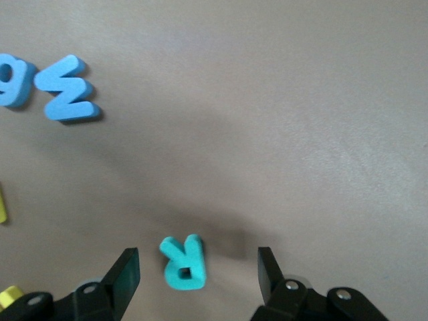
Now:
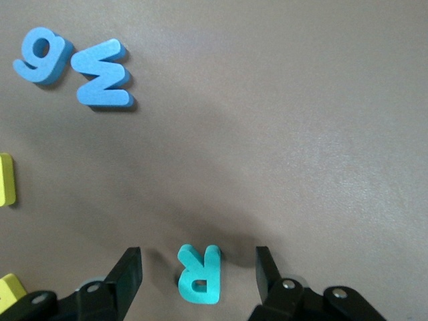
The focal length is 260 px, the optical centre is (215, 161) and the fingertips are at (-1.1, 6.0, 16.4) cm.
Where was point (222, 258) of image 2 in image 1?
[203, 245]
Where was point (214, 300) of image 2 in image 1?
[199, 285]
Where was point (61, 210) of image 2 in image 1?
[49, 221]
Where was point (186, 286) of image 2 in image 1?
[171, 275]
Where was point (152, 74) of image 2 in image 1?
[113, 83]
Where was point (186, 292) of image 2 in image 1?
[172, 281]
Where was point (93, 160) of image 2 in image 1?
[71, 170]
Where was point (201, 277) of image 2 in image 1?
[185, 265]
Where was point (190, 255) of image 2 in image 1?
[171, 245]
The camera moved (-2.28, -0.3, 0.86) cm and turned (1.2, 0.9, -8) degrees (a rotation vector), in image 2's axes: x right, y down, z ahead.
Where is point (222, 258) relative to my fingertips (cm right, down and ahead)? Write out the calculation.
In image 1: (203, 245)
Lens distortion: small
With the camera's turn undone = (203, 245) rotated by (-1.2, -0.9, 8) degrees = (187, 248)
Shift in x = 187 - 222 = -35 px
Pixels from centre = 187 - 215 = -28 px
Depth = (focal length · move right - pixels from centre · move ahead) / shift = (260 · (-2.28) - (-28) · 0.86) / (-35) = (-592.8 - (-24.08)) / (-35) = -568.72 / (-35) = 16.2 cm
Right of the camera = (x - centre x) · depth / focal length = (222 - 215) · 16.2 / 260 = 0.4 cm
Down from the camera = (y - centre y) · depth / focal length = (258 - 161) · 16.2 / 260 = 6.0 cm
Offset = (right, down, depth) - fingertips = (0.4, 6.0, 16.2) - (-1.1, 6.0, 16.4) = (1.5, 0.0, -0.2) cm
Between the fingers? yes
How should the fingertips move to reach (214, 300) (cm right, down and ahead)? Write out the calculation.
In image 1: (199, 285)
Lens distortion: small
With the camera's turn undone = (199, 285) rotated by (-1.2, -0.9, 8) degrees = (177, 288)
Shift in x = 177 - 214 = -37 px
Pixels from centre = 177 - 215 = -38 px
Depth = (focal length · move right - pixels from centre · move ahead) / shift = (260 · (-2.28) - (-38) · 0.86) / (-37) = (-592.8 - (-32.68)) / (-37) = -560.12 / (-37) = 15.1 cm
Right of the camera = (x - centre x) · depth / focal length = (214 - 215) · 15.1 / 260 = -0.1 cm
Down from the camera = (y - centre y) · depth / focal length = (300 - 161) · 15.1 / 260 = 8.1 cm
Offset = (right, down, depth) - fingertips = (-0.1, 8.1, 15.1) - (-1.1, 6.0, 16.4) = (1.0, 2.1, -1.3) cm
Between the fingers? no
